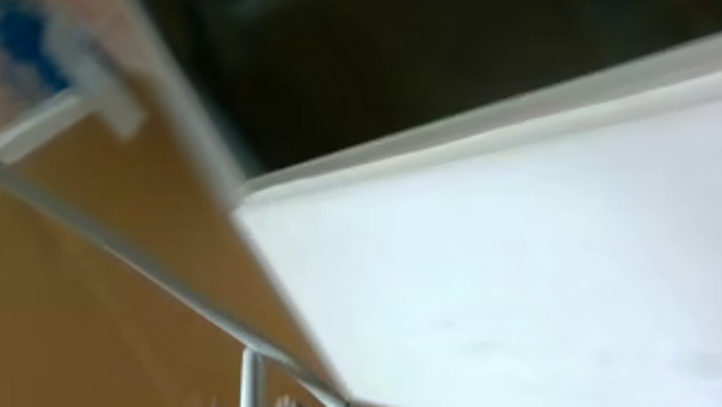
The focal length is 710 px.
(1) Which object, the point at (488,386) or the point at (136,338), has more distance to the camera?
Solution: The point at (136,338).
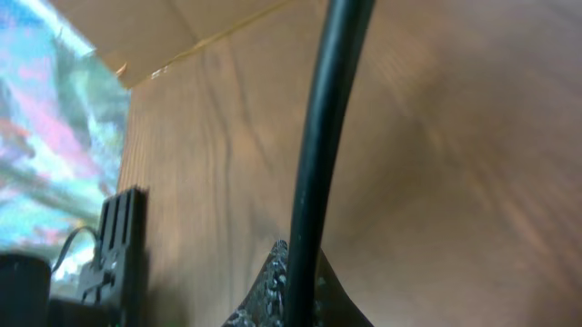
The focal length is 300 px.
(2) Which object, the point at (385,131) or the point at (123,204), has more distance to the camera?
Solution: The point at (123,204).
